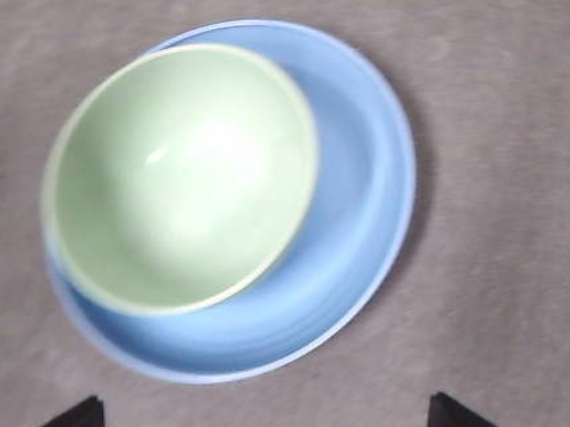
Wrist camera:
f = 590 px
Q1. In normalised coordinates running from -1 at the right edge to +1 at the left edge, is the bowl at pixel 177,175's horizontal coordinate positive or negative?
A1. positive

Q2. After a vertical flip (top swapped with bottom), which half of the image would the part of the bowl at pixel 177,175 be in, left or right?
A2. left

